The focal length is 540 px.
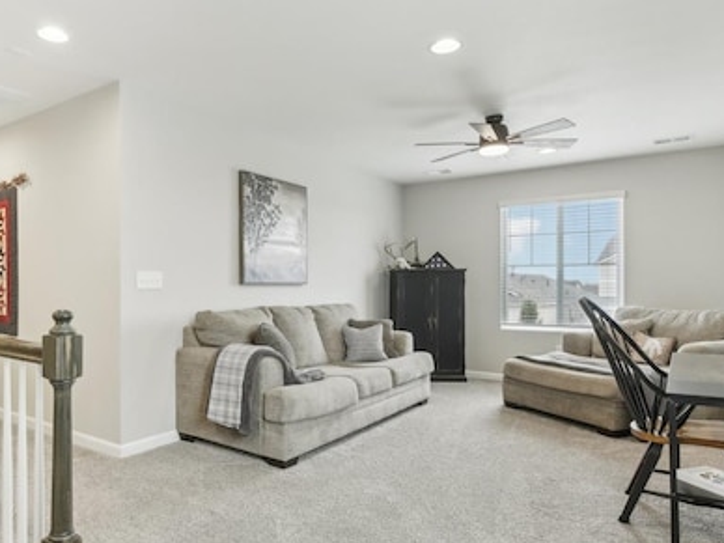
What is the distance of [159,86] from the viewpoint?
11.4 ft

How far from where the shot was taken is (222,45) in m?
2.96

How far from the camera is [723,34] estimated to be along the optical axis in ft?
10.8

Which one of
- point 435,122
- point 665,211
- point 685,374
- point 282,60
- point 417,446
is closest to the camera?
point 685,374

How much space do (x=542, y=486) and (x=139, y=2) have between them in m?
3.25

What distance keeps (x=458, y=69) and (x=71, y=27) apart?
2252 mm

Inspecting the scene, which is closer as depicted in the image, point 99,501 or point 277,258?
point 99,501

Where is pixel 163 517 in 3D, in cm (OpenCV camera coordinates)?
(-95, 118, 242)

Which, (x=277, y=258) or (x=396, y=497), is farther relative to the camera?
(x=277, y=258)

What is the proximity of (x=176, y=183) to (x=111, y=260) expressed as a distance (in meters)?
0.77

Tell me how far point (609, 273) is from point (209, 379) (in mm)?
4625

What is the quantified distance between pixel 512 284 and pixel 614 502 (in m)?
3.98

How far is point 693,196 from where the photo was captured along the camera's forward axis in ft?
19.5

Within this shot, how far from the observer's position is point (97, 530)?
2.24 m

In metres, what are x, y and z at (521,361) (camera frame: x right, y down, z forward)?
(1.37, 0.81, 5.10)

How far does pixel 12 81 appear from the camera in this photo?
3217 mm

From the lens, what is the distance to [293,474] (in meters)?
3.11

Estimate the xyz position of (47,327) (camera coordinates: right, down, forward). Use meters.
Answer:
(-2.33, 0.42, 3.68)

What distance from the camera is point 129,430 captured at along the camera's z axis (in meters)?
3.32

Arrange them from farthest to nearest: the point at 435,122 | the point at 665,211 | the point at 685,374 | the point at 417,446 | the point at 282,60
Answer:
the point at 665,211
the point at 435,122
the point at 417,446
the point at 282,60
the point at 685,374

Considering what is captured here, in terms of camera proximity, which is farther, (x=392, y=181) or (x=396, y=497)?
(x=392, y=181)

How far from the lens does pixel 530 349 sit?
657 cm

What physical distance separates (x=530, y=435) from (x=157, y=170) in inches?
131
